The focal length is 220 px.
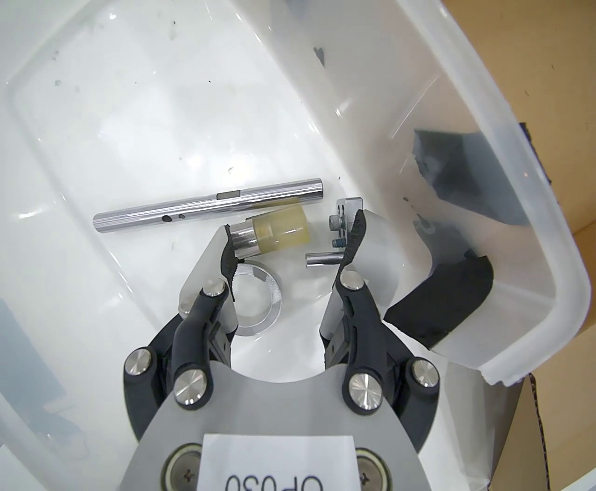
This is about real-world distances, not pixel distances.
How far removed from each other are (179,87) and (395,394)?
0.631 feet

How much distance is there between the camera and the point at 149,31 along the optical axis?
0.135 meters

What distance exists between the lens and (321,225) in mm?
150

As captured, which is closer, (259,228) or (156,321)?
(259,228)

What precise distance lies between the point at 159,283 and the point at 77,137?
11.5 centimetres

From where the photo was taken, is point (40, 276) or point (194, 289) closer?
point (194, 289)

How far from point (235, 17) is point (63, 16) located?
12.6 centimetres

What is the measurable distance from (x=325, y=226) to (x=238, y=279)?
0.232ft

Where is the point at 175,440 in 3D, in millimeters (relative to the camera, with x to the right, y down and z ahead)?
(-26, 47, 49)

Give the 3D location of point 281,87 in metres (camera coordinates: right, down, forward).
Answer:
(-0.005, -0.094, 0.138)

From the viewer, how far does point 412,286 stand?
154 mm

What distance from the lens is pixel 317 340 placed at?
6.37 inches

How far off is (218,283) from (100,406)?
204mm

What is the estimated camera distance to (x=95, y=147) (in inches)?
5.80

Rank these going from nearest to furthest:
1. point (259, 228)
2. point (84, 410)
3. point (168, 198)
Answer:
1. point (259, 228)
2. point (168, 198)
3. point (84, 410)

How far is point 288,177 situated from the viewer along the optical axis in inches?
5.74

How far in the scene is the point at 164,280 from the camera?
15.9 centimetres

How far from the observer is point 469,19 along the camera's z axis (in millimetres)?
127

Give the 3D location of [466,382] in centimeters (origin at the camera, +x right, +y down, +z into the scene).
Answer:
(13.9, 11.3, 16.3)

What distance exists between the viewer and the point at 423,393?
0.064 meters

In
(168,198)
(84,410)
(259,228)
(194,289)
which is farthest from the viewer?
(84,410)

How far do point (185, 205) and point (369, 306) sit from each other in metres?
0.127

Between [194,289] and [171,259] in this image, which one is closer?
[194,289]
